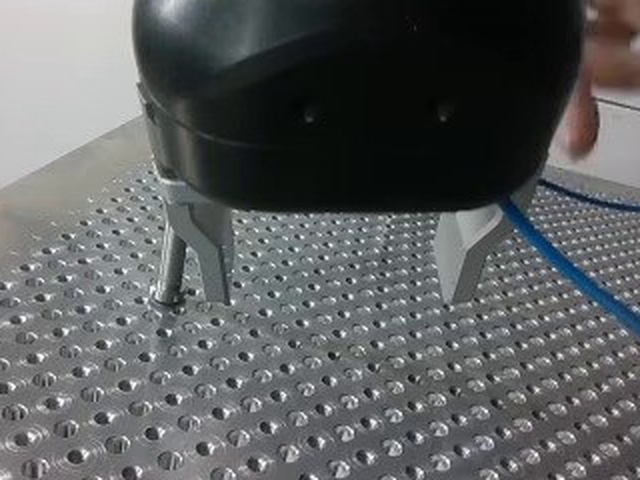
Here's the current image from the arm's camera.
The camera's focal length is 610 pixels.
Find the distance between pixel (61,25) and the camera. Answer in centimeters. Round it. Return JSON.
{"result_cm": 120}
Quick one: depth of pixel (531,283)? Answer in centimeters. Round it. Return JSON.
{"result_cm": 42}
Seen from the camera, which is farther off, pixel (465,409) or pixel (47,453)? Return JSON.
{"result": "pixel (465,409)"}
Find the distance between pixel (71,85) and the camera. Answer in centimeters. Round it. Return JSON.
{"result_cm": 125}
